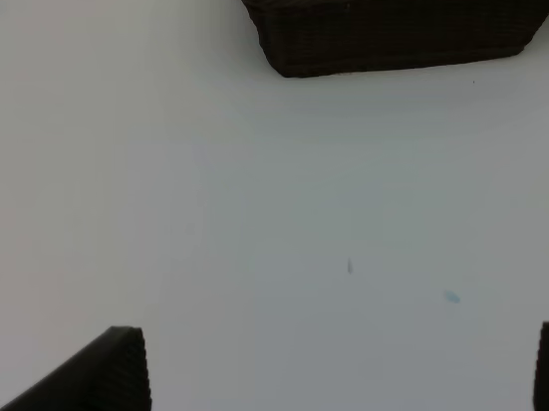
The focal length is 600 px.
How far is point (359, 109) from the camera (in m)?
0.508
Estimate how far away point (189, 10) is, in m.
0.579
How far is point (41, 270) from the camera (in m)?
0.414
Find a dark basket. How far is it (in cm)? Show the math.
Position in the image: (461, 17)
Edge pixels: (250, 14), (546, 14)
Size in pixels = 546 - 250 = 296 px
Actual size ≈ 24.4 cm
Depth = focal length · actual size / size in pixels = 600 · 24.4 / 296 = 49.5 cm
